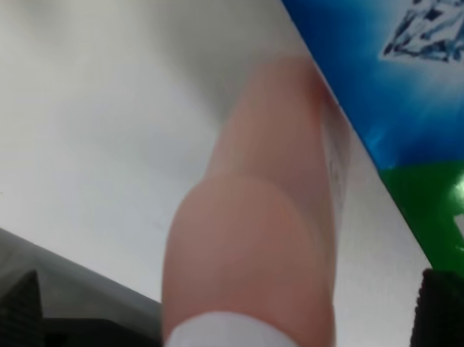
With depth held fixed, what translation aligns the gripper with the pink bottle seen at x=262, y=226? Use centimetres. Format: JSON Positive means right and down.
Answer: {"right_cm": 0.5, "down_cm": -2.6}
